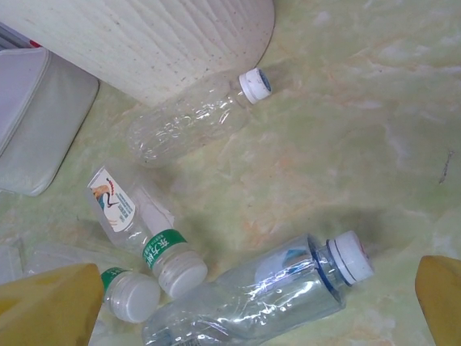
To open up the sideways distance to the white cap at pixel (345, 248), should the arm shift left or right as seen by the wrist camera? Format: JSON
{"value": "left"}
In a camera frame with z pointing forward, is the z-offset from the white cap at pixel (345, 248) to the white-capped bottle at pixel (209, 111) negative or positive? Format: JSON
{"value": "positive"}
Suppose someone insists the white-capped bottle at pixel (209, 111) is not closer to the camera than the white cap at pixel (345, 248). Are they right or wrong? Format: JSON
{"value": "right"}
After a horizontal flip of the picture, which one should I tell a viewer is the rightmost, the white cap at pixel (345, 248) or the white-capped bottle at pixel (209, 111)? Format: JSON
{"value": "the white-capped bottle"}
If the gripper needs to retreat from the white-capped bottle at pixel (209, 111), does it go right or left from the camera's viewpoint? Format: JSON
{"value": "right"}
